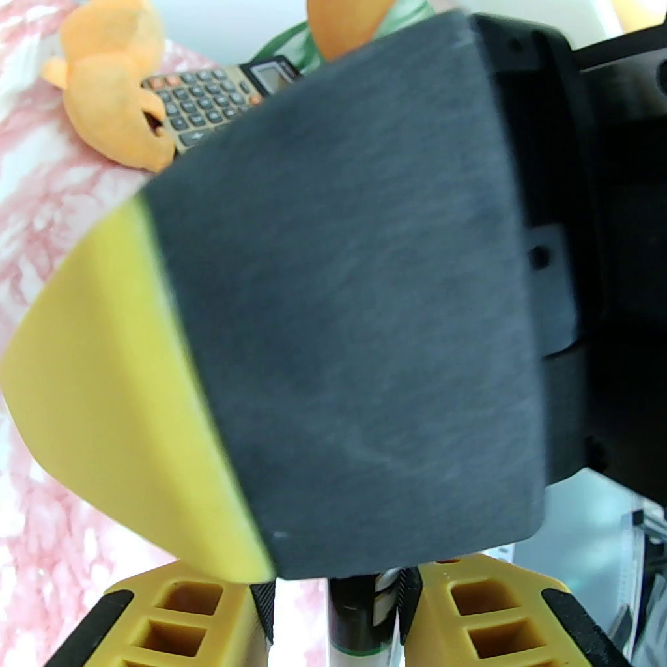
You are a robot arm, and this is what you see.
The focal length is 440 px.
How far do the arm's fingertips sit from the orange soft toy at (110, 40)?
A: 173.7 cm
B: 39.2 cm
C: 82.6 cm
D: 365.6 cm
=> B
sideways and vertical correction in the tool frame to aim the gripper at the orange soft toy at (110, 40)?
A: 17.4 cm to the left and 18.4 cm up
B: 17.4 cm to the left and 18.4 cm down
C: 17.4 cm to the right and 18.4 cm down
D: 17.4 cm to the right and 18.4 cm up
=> A
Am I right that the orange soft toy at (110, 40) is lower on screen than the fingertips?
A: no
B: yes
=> A
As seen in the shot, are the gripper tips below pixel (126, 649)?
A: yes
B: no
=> B
